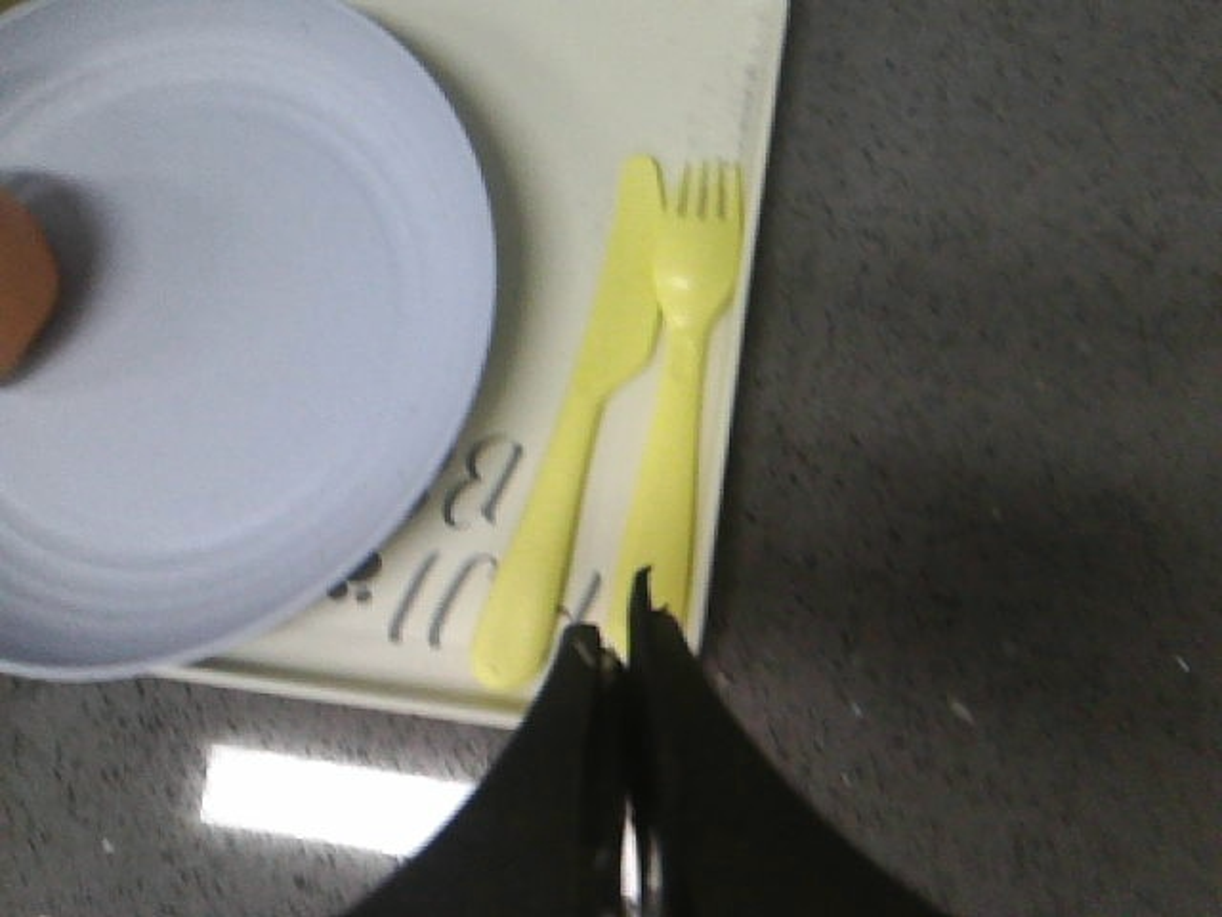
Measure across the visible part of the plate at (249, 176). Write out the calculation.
Actual span ≈ 15.0 cm
Edges: (42, 340), (487, 340)
Apparent span = 487 − 42 = 445 px
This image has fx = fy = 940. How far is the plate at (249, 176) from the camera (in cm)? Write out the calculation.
Distance = focal length × actual span / apparent span = 940 × 15.0 / 445 = 31.7 cm
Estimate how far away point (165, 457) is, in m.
0.30
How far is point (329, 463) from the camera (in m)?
0.30
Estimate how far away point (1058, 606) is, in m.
0.27
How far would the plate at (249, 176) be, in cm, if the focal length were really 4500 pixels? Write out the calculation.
Distance = focal length × actual span / apparent span = 4500 × 15.0 / 445 = 151.7 cm
